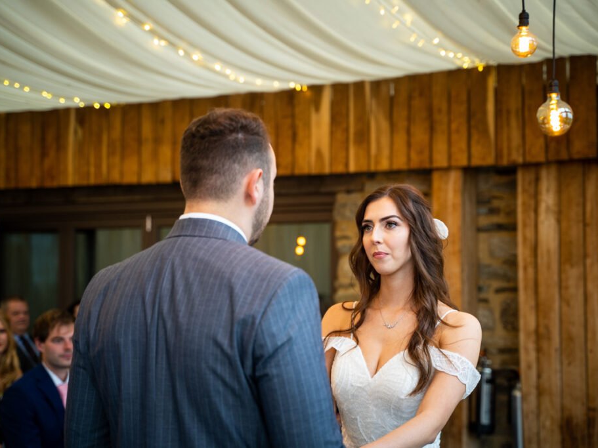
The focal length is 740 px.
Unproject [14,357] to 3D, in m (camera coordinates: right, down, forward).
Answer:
(-1.84, 0.86, 4.83)

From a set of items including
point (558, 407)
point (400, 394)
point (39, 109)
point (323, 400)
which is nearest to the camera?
point (323, 400)

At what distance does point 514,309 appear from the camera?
4.86 meters

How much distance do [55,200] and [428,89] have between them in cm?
334

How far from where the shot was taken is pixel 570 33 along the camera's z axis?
150 inches

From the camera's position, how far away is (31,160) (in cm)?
619

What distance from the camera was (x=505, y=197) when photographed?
492 centimetres

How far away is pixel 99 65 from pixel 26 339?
2.60 meters

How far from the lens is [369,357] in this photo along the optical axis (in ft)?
9.09

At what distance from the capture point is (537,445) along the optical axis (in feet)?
15.0

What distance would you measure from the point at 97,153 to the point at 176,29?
249 centimetres

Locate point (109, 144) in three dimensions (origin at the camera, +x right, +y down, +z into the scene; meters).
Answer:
(-1.50, -0.63, 5.94)

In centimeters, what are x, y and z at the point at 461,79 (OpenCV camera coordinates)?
(107, -95, 488)

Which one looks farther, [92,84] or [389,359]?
[92,84]

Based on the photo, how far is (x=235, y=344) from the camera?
1.40 metres

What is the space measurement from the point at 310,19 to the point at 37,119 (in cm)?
345

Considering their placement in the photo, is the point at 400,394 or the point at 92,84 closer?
the point at 400,394

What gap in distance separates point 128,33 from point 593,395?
3374mm

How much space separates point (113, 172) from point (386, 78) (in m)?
2.30

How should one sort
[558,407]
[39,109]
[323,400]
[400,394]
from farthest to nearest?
[39,109], [558,407], [400,394], [323,400]

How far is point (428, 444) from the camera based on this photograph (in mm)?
2526

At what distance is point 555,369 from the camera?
4.55m

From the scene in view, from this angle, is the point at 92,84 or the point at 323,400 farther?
the point at 92,84
